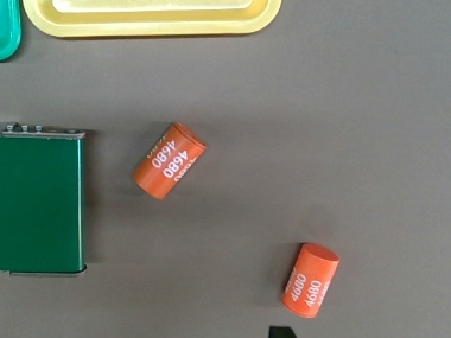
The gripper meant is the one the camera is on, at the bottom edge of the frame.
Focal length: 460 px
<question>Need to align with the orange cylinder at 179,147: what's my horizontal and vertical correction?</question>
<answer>2.7 cm to the right and 4.5 cm up</answer>
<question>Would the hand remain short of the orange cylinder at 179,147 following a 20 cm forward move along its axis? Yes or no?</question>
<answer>yes</answer>
